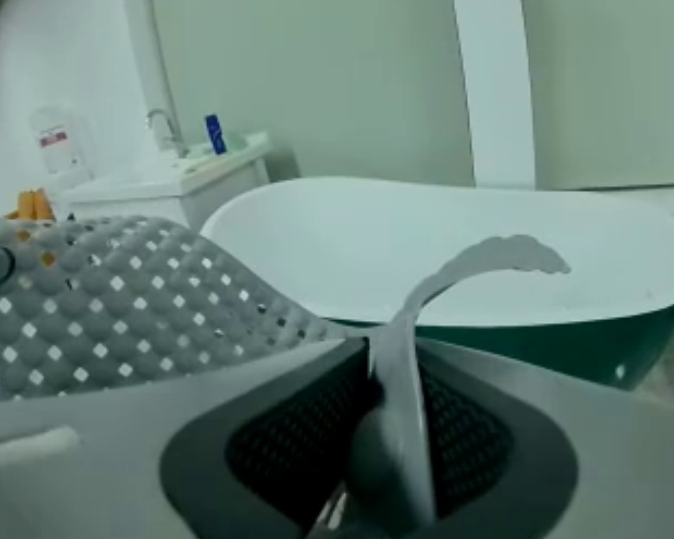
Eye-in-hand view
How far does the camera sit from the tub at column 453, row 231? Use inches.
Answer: Estimated at 35.6 in.
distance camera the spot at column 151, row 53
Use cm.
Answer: The camera is 121.3 cm from the spot at column 151, row 53.
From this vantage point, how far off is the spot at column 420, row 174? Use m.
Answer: It's about 1.109 m away.
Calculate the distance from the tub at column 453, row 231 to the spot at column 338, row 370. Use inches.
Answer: About 34.7 in.
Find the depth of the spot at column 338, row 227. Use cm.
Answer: That's 102.6 cm.
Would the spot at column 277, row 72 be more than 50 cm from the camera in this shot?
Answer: yes
